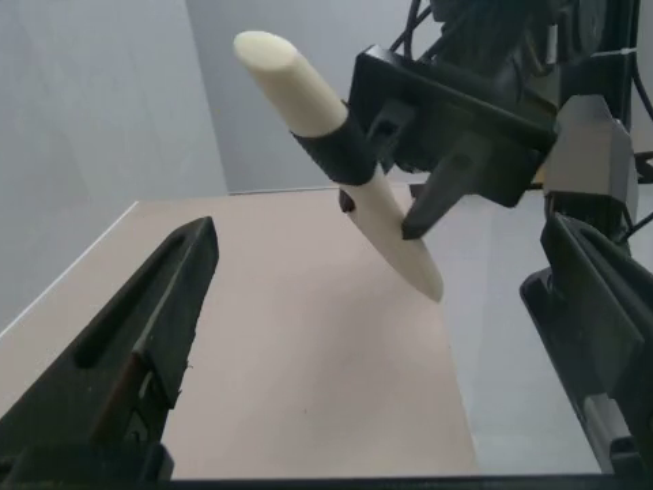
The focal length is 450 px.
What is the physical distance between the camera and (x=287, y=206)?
3.004 ft

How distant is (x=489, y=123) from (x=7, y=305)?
0.703m

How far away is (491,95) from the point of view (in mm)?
235

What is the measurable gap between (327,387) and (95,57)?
0.798 m

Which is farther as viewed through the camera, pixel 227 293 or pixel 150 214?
pixel 150 214

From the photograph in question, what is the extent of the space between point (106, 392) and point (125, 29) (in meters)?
1.127

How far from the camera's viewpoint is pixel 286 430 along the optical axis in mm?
433

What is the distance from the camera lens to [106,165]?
92.3 cm

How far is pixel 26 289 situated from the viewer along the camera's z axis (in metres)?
0.687

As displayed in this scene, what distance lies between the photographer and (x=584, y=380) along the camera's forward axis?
43.4 centimetres

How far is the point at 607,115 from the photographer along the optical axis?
15.41 inches

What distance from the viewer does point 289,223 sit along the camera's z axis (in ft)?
2.768

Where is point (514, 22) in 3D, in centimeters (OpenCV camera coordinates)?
(11.9, -14.0, 27.1)

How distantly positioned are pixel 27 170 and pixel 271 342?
48.5 cm

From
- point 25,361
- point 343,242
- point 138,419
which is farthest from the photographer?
point 343,242

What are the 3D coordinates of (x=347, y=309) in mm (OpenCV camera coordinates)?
(30, 88, 598)

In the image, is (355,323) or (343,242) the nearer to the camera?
(355,323)

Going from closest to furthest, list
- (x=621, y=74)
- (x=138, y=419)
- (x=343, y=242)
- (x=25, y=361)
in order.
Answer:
(x=138, y=419)
(x=621, y=74)
(x=25, y=361)
(x=343, y=242)

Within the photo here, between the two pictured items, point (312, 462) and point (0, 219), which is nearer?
point (312, 462)

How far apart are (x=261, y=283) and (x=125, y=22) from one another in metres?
0.731

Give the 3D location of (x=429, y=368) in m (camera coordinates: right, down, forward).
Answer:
(0.118, 0.140, 0.496)

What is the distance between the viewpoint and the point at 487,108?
0.230 meters

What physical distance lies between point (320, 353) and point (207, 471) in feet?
0.590
